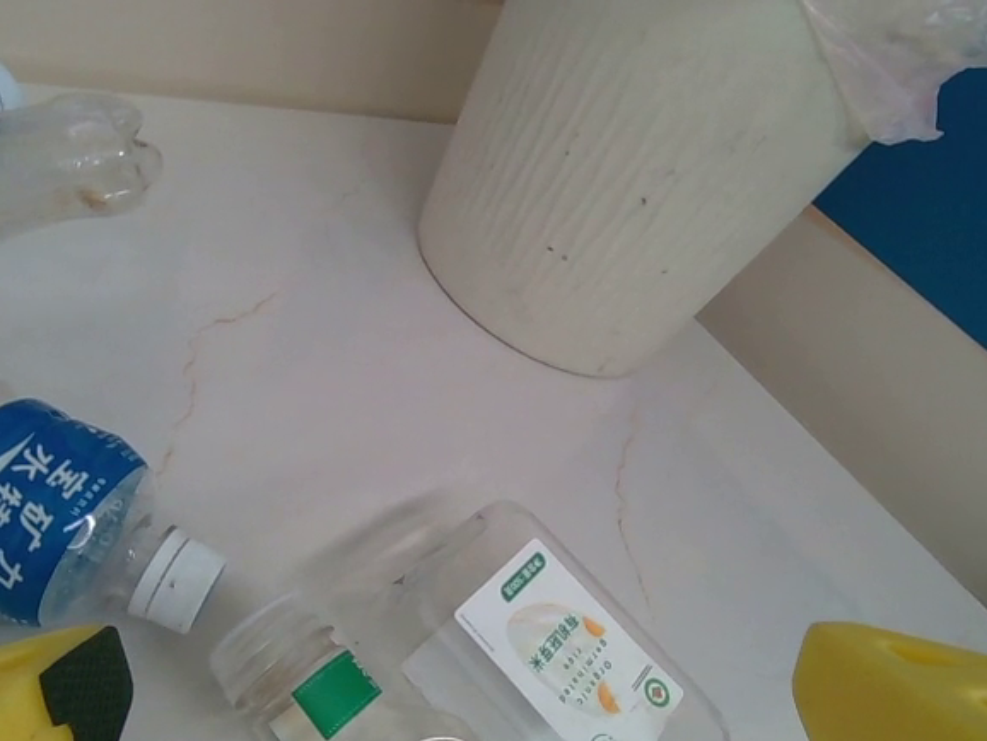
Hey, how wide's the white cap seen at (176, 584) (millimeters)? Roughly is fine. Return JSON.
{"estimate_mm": 21}
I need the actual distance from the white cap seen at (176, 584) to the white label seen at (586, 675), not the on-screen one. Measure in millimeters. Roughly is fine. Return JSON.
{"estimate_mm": 154}
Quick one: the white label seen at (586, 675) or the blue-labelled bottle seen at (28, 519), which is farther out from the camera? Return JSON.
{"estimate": "white label"}
